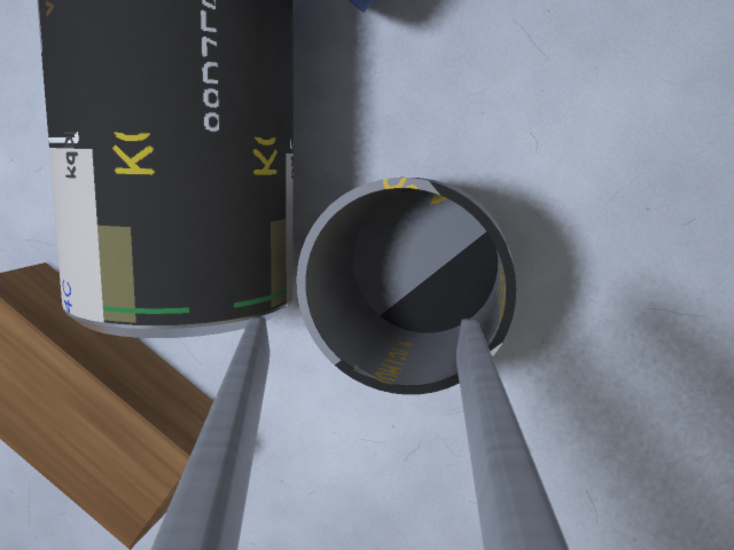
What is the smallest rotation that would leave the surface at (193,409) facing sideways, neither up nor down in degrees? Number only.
0
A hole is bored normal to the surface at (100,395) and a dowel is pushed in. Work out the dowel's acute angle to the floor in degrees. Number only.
89
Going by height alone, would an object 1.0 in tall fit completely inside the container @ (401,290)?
Yes
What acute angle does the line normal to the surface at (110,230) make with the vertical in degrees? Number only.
3
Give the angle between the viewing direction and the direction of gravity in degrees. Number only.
17
